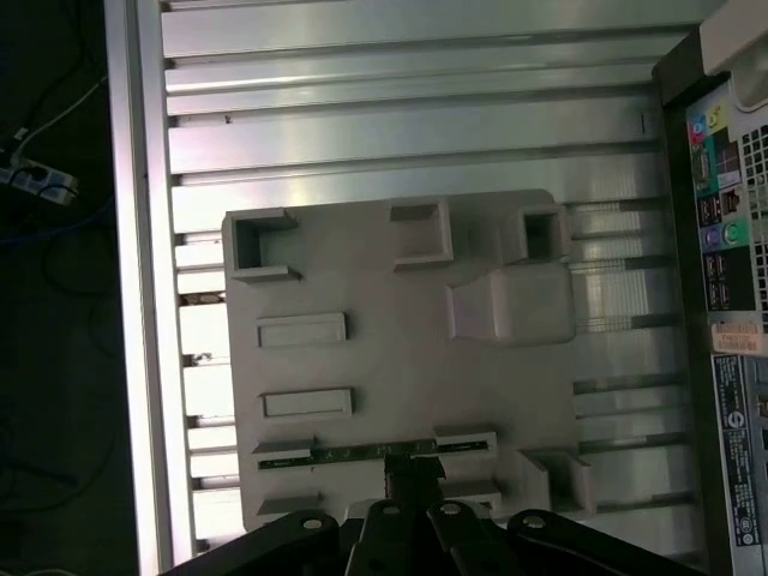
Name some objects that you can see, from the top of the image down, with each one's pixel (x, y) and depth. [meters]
- white power strip: [55, 187], 1.113 m
- gray plastic tray: [363, 333], 0.303 m

